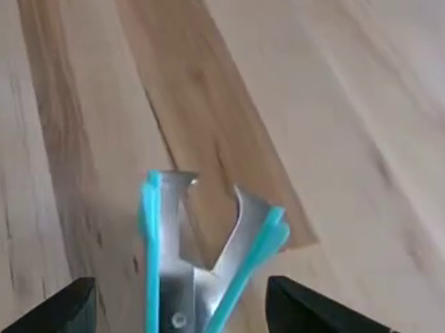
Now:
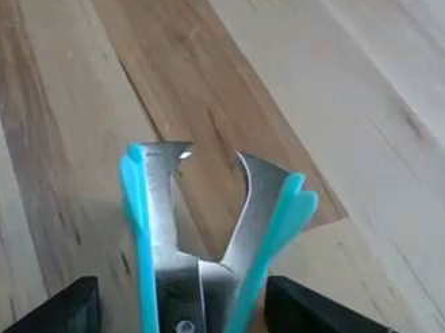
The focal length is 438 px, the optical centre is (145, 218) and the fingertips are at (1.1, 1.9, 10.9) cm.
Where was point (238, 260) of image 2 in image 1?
[225, 271]
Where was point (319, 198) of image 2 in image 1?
[292, 230]
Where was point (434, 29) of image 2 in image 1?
[417, 89]
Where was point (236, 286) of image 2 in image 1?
[221, 291]
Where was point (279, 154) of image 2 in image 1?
[268, 186]
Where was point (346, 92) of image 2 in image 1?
[333, 138]
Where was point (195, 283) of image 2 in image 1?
[190, 285]
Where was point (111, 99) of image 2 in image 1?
[135, 124]
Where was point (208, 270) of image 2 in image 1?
[201, 276]
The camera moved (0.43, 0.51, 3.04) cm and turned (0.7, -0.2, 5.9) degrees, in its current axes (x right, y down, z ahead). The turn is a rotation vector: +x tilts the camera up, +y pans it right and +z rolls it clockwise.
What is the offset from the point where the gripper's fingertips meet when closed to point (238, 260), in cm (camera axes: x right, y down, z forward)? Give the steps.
Match in image 1: (225, 271)
Lens distortion: small
Without the rotation = (225, 271) rotated by (-0.7, 0.2, -5.9) degrees = (232, 268)
Shift in y = 268 − 260 = 8 px, too small to triangulate
Depth ≈ 11.5 cm
Right of the camera = (x − centre x) × depth / focal length = (238 − 145) × 11.5 / 438 = 2.4 cm
Down from the camera = (y − centre y) × depth / focal length = (260 − 218) × 11.5 / 438 = 1.1 cm
From the fingertips = (right, down, depth) − fingertips = (2.4, 1.1, 11.5) − (1.1, 1.9, 10.9) = (1.3, -0.8, 0.6) cm
Is that point where the fingertips would close? maybe
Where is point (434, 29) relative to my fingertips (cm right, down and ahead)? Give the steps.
Match in image 1: (417, 89)
Lens distortion: small
Without the rotation = (417, 89) rotated by (-0.7, 0.2, -5.9) degrees = (404, 67)
Shift in y = 67 − 29 = 38 px
Pixels from centre = 67 − 218 = -151 px
Depth = (focal length × move down − pixels from centre × move ahead) / shift = (438 × 0.51 − (-151) × 3.04) / 38 = (223.38 − (-459.04)) / 38 = 682.42 / 38 = 18.0 cm
Right of the camera ≈ 12.1 cm
Down from the camera ≈ -7.9 cm
From the fingertips = (right, down, depth) − fingertips = (12.1, -7.9, 18.0) − (1.1, 1.9, 10.9) = (11.0, -9.8, 7.1) cm
Is that point where the fingertips would close? no
